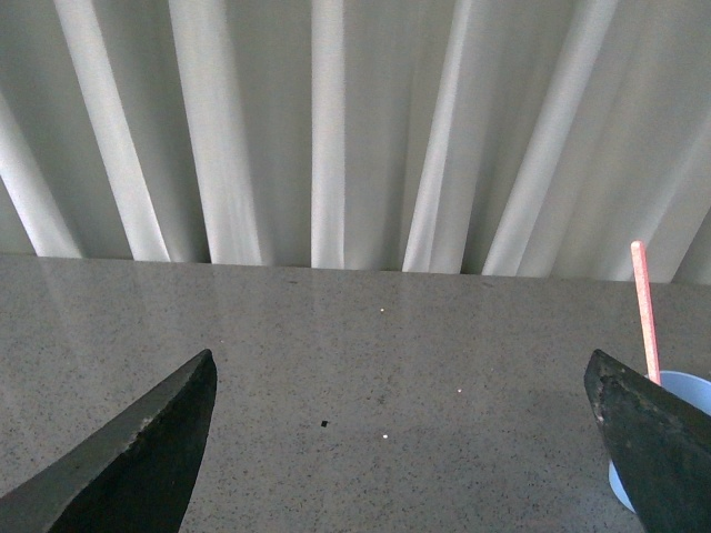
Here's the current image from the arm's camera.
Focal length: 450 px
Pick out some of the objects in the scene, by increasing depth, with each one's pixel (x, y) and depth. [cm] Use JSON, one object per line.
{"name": "blue cup", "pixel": [694, 390], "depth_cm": 33.3}
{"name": "gray curtain", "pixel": [529, 138], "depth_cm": 55.6}

